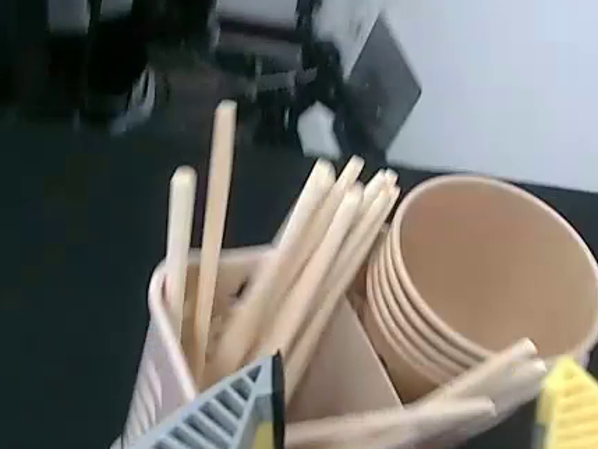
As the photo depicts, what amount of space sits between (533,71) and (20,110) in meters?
0.65

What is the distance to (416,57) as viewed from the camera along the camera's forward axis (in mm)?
1093

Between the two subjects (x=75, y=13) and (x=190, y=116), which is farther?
(x=190, y=116)

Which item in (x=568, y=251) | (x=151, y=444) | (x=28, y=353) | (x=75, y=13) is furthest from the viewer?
(x=75, y=13)

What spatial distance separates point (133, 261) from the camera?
37.9 cm

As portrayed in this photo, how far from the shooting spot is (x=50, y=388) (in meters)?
0.32

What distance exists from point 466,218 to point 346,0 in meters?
1.15

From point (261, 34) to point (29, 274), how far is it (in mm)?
1220

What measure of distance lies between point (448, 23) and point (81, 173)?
0.77m

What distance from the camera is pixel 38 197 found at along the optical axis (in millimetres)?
386

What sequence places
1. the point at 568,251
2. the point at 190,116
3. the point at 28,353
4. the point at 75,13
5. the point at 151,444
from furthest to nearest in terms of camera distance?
1. the point at 190,116
2. the point at 75,13
3. the point at 28,353
4. the point at 568,251
5. the point at 151,444

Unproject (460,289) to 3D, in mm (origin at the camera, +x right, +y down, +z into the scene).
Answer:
(65, 26, 251)

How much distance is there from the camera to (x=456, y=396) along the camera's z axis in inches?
7.44

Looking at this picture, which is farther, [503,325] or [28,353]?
[28,353]

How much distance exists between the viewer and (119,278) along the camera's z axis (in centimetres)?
36.9

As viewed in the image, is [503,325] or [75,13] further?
[75,13]

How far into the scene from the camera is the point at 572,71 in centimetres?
80.1

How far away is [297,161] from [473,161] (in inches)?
22.10

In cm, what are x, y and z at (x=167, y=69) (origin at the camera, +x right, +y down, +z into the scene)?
(-27.2, -32.2, 134.8)

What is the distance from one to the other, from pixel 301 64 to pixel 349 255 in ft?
3.99

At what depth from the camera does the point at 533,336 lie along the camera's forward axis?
232 millimetres

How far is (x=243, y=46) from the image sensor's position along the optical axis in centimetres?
145.8

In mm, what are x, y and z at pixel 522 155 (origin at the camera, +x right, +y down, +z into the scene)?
(311, -96, 882)
